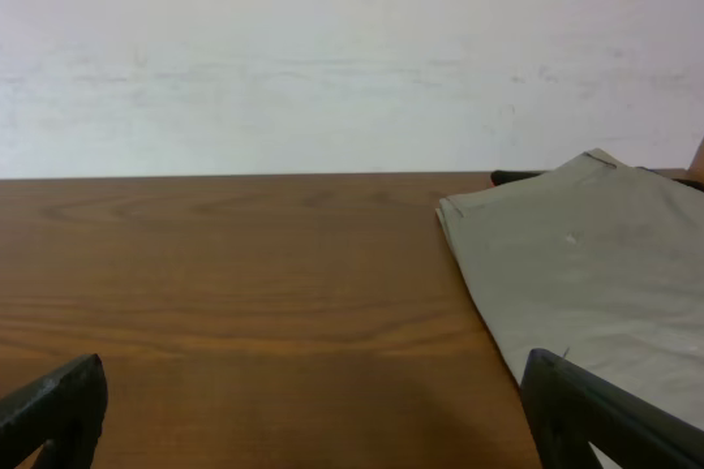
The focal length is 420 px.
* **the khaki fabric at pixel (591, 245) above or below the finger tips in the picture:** Above
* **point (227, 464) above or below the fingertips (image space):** Below
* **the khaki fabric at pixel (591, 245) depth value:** 39.8 centimetres
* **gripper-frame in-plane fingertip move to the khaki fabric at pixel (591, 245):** Right by 26.4 centimetres / down by 10.5 centimetres
